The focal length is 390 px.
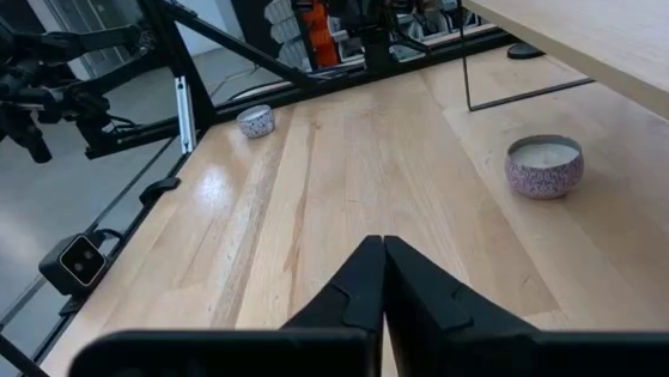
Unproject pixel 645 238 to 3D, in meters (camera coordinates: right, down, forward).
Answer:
(0.261, 0.042, 0.317)

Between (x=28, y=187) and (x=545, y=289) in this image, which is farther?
(x=28, y=187)

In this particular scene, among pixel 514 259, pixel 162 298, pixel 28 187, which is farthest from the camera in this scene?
pixel 28 187

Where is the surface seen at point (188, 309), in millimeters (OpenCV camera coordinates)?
(-153, 127, 409)

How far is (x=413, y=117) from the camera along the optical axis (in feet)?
2.03

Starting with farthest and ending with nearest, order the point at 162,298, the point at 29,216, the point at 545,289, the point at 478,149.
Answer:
the point at 29,216 > the point at 478,149 > the point at 162,298 > the point at 545,289

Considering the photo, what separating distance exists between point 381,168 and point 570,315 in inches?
11.45

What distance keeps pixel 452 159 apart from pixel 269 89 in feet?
1.76

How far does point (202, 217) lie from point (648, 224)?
505mm

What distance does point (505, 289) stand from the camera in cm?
32.1

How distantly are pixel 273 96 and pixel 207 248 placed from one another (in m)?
0.46

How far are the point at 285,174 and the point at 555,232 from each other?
1.201 ft

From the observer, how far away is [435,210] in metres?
0.42

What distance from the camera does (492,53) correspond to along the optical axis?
0.76 metres

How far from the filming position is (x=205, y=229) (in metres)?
0.52

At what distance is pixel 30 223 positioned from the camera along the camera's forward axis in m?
2.31

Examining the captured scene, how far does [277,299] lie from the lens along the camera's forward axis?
1.263 feet

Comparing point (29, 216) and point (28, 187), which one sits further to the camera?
point (28, 187)

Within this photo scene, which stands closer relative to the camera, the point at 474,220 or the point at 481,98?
the point at 474,220

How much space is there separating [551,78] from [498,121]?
0.509ft

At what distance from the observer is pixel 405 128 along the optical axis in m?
0.59

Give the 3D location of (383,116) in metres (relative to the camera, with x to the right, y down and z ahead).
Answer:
(0.083, -0.121, 0.652)

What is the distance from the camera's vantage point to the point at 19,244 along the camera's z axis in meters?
2.14
